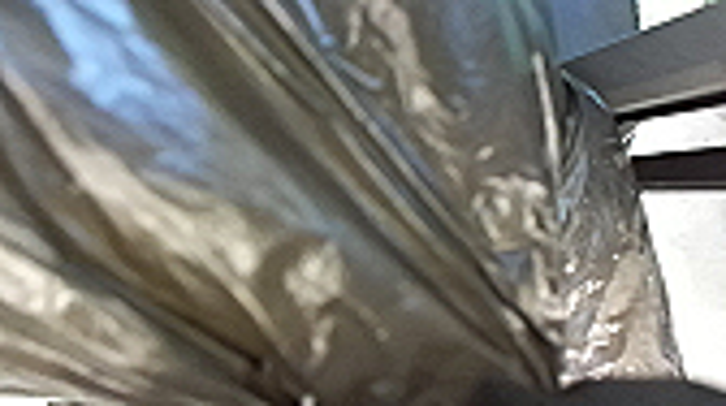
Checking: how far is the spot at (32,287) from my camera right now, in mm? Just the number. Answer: 83
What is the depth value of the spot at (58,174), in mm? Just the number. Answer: 83
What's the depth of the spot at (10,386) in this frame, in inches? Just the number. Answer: 3.4
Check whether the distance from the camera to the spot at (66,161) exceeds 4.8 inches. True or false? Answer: False
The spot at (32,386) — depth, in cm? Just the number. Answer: 8.8
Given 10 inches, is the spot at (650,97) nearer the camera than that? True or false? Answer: True
